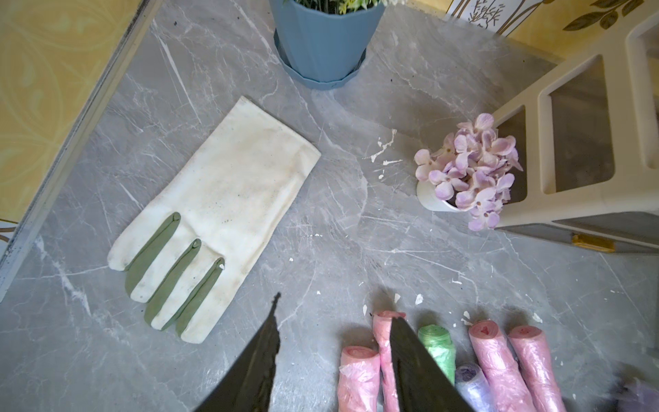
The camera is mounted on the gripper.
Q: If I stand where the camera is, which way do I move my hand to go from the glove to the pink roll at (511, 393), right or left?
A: Right
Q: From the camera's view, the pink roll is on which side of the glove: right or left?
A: Right
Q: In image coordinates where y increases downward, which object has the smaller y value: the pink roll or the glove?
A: The glove
